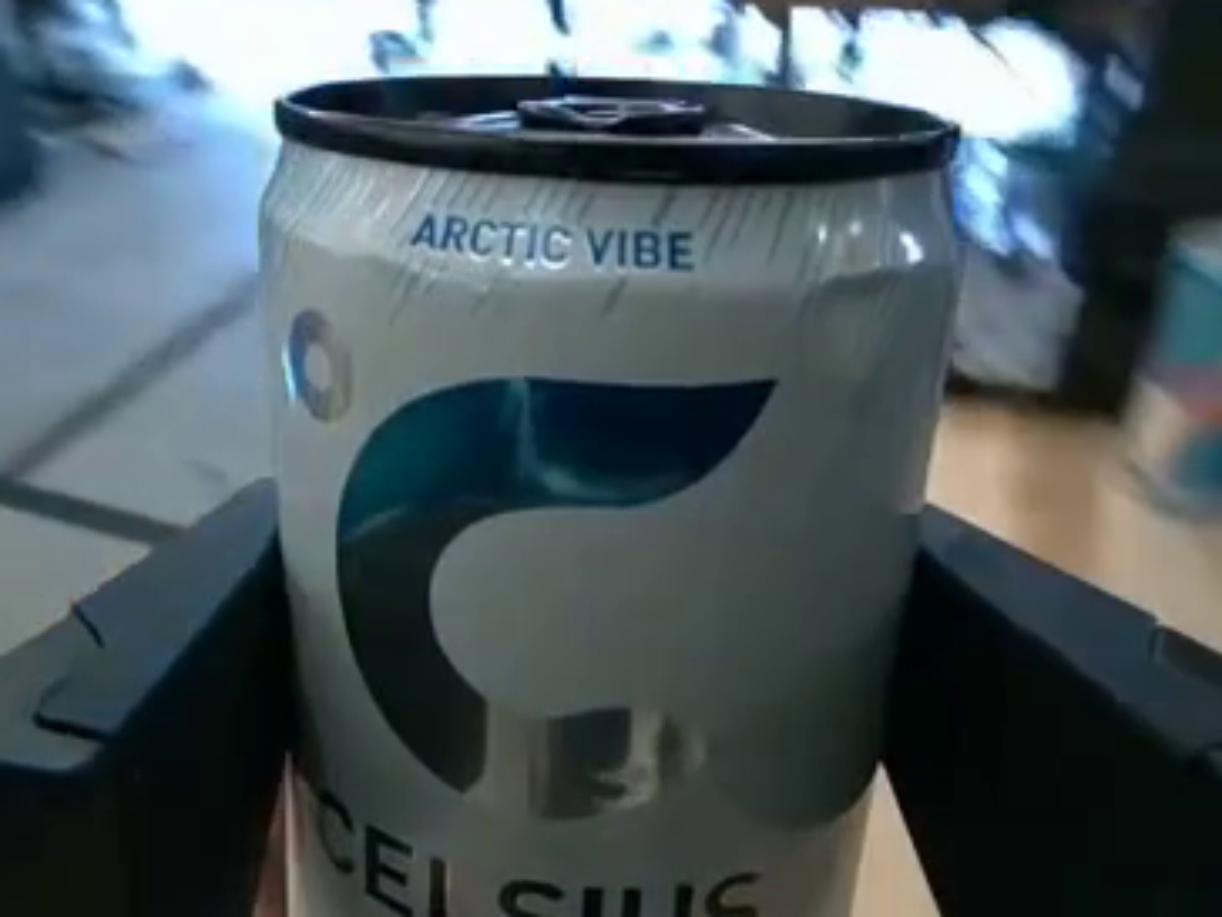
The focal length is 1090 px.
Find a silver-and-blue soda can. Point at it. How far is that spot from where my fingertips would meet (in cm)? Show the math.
Where the fingertips would meet: pixel (582, 540), depth ≈ 11.0 cm
Silver-and-blue soda can: pixel (609, 508), depth ≈ 7.0 cm
Ahead = object depth - fingertip depth = 7.0 - 11.0 = -4.0 cm
Right of the fingertips ≈ -0.2 cm
Down from the fingertips ≈ -0.9 cm
Total distance = √(ahead² + right² + down²) = √((-4.0)² + (-0.2)² + (-0.9)²) = 4.1 cm
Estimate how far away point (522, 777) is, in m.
0.076
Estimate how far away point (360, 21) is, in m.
4.319
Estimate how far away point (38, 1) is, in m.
3.874
